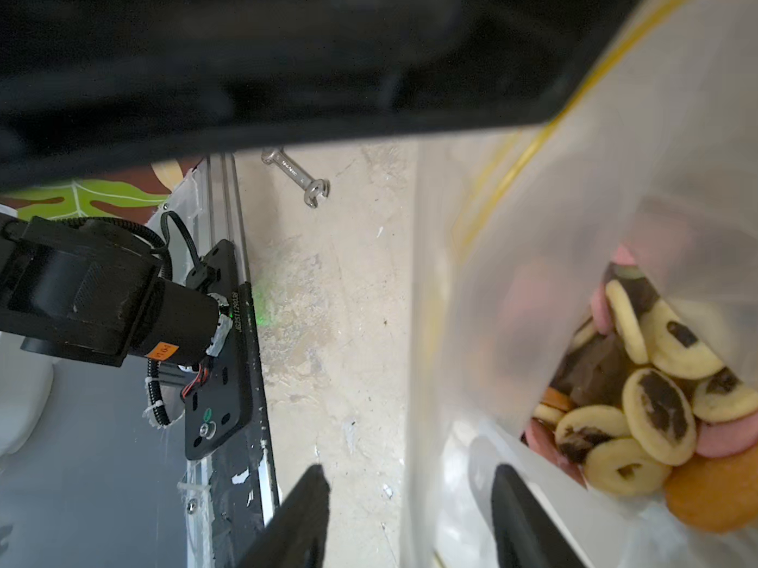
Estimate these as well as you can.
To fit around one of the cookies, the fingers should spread 0.021 m.
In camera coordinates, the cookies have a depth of 0.126 m.
